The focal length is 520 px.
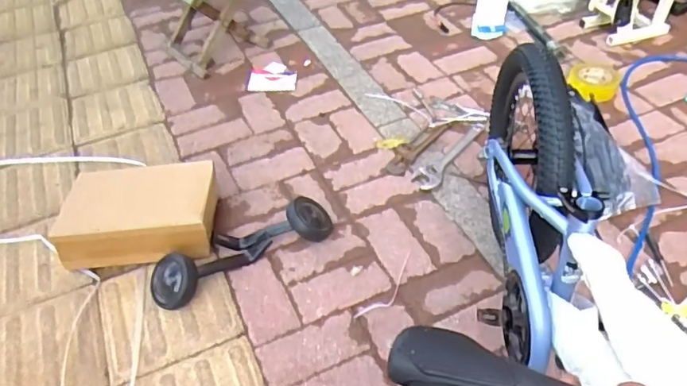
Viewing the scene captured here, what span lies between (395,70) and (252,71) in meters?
0.466

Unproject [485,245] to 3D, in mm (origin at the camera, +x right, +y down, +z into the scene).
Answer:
(305, 112, 1124)

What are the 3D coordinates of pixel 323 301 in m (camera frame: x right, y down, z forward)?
(-0.041, 0.217, 1.047)

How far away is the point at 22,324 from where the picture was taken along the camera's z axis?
1.071 metres

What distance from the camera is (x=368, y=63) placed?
1687 mm

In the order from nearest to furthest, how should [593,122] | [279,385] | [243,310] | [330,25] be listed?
[279,385]
[243,310]
[593,122]
[330,25]

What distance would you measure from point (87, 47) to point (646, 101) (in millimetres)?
1929

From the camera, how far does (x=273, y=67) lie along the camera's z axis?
5.616ft

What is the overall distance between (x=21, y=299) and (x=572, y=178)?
112.5 cm

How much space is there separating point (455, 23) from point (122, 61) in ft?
3.878

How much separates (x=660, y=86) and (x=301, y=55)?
1.099 metres

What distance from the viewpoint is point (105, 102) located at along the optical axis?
166.9cm

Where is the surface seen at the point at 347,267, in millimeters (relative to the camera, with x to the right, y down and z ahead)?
(9, 157, 1101)

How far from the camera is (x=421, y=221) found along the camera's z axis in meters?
1.186

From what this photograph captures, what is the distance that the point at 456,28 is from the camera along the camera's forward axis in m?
1.820

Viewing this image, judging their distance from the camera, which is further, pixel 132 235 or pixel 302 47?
pixel 302 47

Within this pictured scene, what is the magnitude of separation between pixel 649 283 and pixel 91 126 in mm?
1505

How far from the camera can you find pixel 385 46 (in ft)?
5.787

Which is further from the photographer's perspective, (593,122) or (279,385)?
(593,122)

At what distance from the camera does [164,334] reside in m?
1.016

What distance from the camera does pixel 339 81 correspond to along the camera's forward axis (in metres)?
1.622

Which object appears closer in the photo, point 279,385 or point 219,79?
point 279,385

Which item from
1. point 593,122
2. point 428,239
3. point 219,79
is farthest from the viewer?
point 219,79
